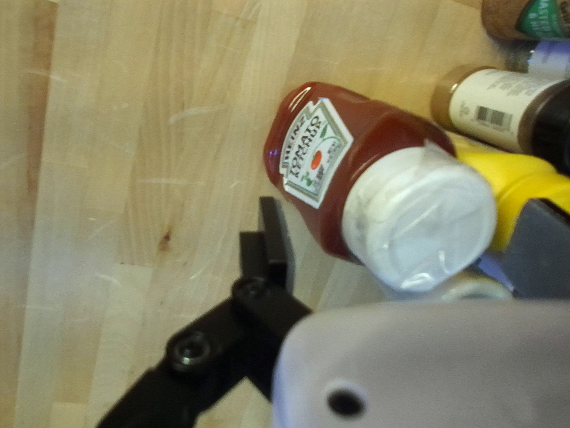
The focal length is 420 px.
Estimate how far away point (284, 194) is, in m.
0.260
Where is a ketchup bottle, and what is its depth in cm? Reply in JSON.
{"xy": [394, 202], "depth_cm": 14.8}
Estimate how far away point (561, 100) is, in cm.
20.1
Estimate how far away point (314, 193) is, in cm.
19.6
